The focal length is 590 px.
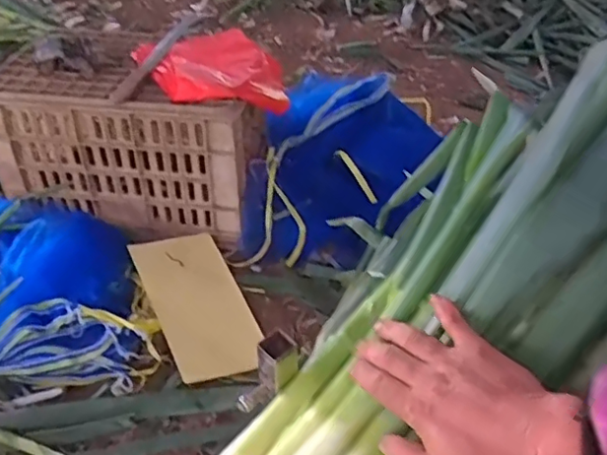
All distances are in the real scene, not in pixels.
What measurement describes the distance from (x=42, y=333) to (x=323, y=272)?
494 millimetres

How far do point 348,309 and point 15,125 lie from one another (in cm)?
78.1

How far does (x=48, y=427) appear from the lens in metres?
0.855

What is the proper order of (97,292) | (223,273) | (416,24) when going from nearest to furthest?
1. (97,292)
2. (223,273)
3. (416,24)

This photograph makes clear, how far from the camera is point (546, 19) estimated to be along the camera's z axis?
198.4 cm

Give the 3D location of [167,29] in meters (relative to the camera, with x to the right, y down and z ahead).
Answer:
(-0.480, -0.698, 2.059)

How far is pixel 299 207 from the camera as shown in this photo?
1.213m

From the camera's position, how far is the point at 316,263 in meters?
1.134

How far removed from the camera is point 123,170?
1.088m

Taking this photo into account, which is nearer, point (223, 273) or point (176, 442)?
point (176, 442)

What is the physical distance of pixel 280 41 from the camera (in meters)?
1.968

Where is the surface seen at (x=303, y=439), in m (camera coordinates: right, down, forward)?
(0.000, 0.165, 0.454)

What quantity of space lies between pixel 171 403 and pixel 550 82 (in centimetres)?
146.5

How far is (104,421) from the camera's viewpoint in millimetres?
868

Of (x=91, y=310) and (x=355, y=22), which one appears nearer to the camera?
(x=91, y=310)

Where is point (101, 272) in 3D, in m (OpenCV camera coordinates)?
(-0.348, 0.077, 1.010)

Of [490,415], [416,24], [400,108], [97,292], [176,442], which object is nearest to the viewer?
[490,415]

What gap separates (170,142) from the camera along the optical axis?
1.040 m

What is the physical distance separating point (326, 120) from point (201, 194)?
0.333 meters

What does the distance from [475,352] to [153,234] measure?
0.873 m

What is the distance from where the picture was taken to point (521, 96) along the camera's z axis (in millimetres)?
1668

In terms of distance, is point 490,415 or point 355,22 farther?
point 355,22

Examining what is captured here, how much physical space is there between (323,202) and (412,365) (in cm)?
77.7
